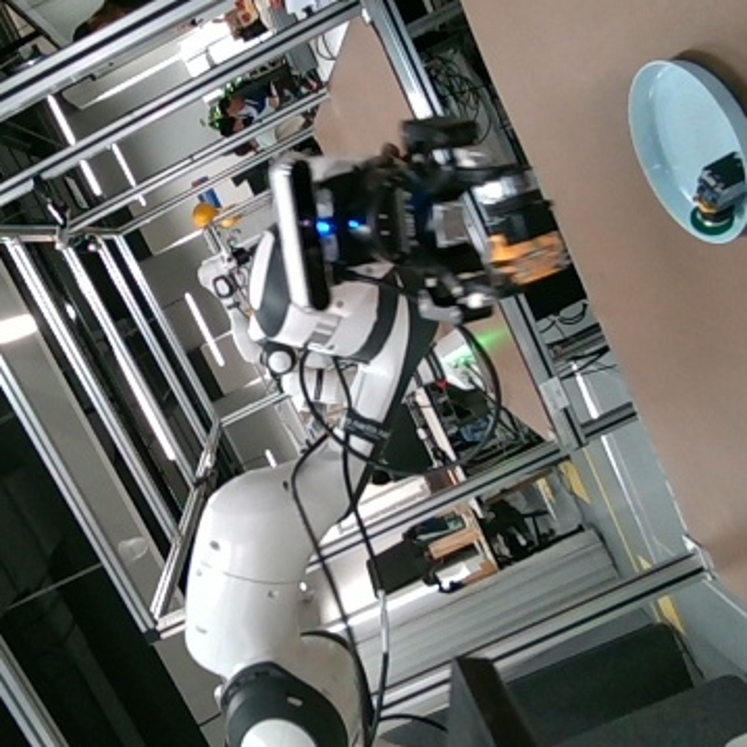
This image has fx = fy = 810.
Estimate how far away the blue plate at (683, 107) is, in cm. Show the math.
Physical size ≈ 18.1 cm
Edge pixels: (653, 60), (740, 233)
Size in the image = sqrt((740 - 653)^2 + (233 - 60)^2) = 194 px
Depth = focal length * physical size / size in the image = 810 * 18.1 / 194 = 75.6 cm
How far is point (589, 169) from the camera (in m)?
1.043
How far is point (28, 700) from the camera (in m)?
1.389
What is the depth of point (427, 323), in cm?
57.8
